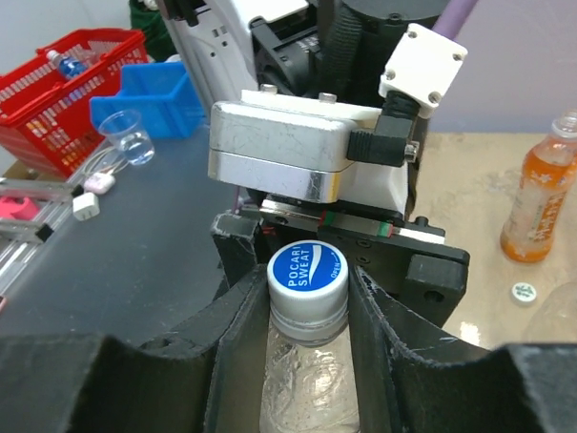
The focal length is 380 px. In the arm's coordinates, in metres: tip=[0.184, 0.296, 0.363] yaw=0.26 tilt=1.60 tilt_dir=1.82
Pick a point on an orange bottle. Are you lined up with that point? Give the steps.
Orange bottle: at (539, 197)
Going straight down, the gripper lands at: (309, 272)
Gap right in the image ≈ 0.226 m
Gap up in the image ≈ 0.221 m
Image right, in the arm's axes = (cos(yaw), sin(yaw)) = (cos(0.26), sin(0.26)) = (0.966, 0.257)
Image up, in the arm's axes = (-sin(yaw), cos(yaw)) = (-0.257, 0.966)
Move = gap right · image right + gap up · image up = 0.226 · (0.966, 0.257) + 0.221 · (-0.257, 0.966) = (0.162, 0.272) m
New position = tip + move = (0.184, 0.296) + (0.162, 0.272) = (0.346, 0.568) m
Distance to move = √(0.162² + 0.272²) = 0.317 m
Lined up (within 0.02 m)? 0.317 ≥ 0.02, so no
